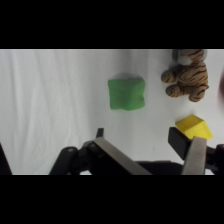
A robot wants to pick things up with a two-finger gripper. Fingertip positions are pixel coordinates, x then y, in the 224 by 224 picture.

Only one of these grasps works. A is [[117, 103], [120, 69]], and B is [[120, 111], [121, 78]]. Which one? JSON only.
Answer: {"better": "B", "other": "finger_hits_object"}

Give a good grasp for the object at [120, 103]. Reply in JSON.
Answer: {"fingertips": [[123, 110], [131, 77]]}

